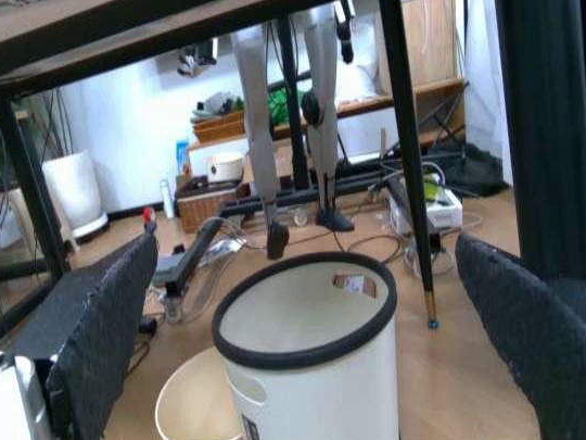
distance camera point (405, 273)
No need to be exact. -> In this image, the depth of point (405, 273) is roughly 133 cm.
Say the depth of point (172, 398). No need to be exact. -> The estimated depth of point (172, 398) from the camera is 63 cm.
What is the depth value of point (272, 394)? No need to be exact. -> In camera coordinates, point (272, 394) has a depth of 32 cm.
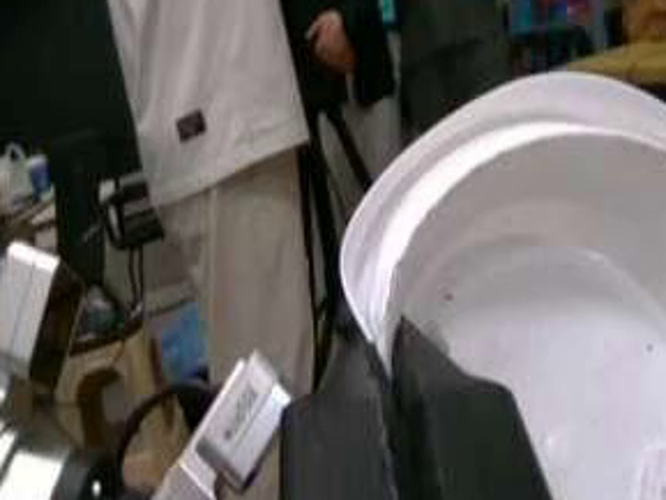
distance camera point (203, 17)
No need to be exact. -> In this image, the depth of point (203, 17) is roughly 116 cm.
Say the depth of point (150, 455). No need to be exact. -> The estimated depth of point (150, 455) from the camera is 219 cm.
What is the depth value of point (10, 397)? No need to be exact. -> In camera coordinates, point (10, 397) has a depth of 32 cm.
